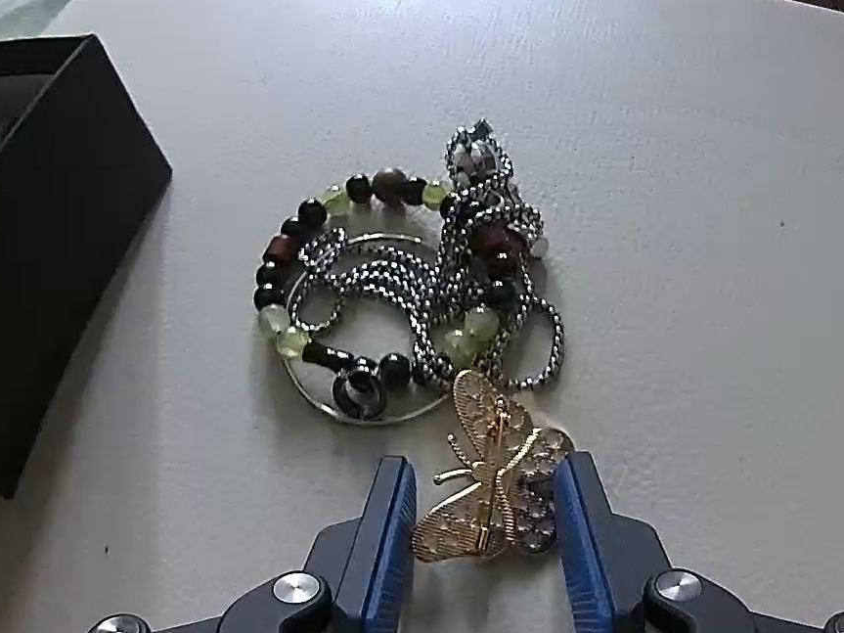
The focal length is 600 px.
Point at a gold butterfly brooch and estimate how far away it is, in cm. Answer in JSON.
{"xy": [507, 502], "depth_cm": 11.8}
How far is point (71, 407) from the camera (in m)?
0.135
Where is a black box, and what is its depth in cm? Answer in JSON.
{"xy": [7, 290], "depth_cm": 11.5}
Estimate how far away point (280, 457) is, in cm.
12.9
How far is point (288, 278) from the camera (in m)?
0.149
